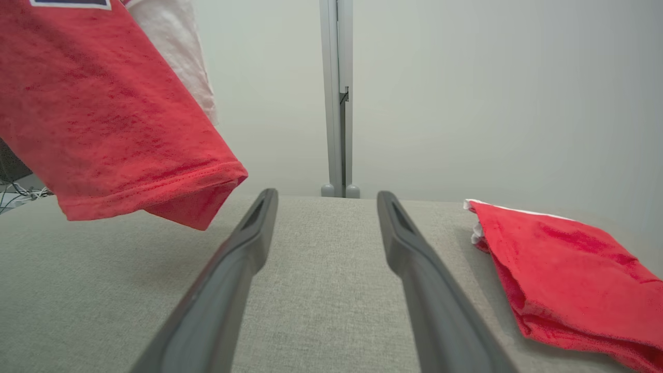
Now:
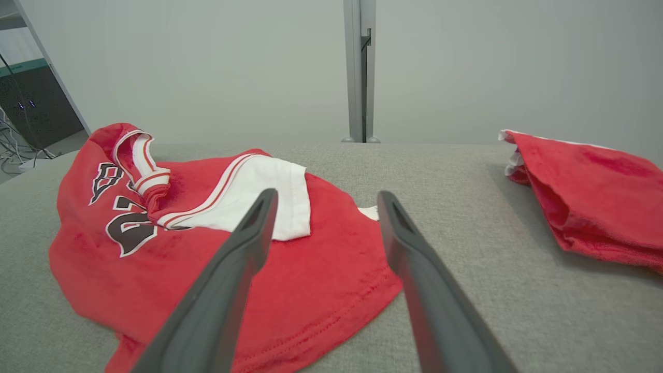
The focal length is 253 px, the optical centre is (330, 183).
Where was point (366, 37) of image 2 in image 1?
[344, 93]
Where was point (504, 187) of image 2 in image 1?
[470, 256]
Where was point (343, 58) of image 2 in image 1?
[322, 111]
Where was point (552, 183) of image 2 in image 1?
[512, 263]
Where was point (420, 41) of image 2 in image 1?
[394, 99]
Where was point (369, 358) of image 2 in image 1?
out of view
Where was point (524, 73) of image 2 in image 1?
[490, 129]
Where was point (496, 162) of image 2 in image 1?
[464, 226]
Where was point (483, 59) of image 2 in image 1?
[452, 116]
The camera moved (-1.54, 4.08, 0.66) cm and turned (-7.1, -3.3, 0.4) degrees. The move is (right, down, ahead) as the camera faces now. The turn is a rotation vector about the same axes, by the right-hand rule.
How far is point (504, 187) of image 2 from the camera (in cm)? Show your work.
In image 1: (470, 256)
Lens distortion: small
With the camera's turn undone = (470, 256) rotated by (7.1, 3.3, -0.4) degrees = (486, 224)
Disparity in y = 224 - 187 = 37 px
Pixels from centre = 224 - 183 = 41 px
Depth = (focal length * move down - pixels from centre * move ahead) / disparity = (253 * 4.08 - 41 * 0.66) / 37 = (1032.24 - 27.06) / 37 = 1005.18 / 37 = 27.2 cm
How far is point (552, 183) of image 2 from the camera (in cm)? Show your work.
In image 1: (512, 263)
Lens distortion: too large to triangulate
Depth ≈ 20.1 cm
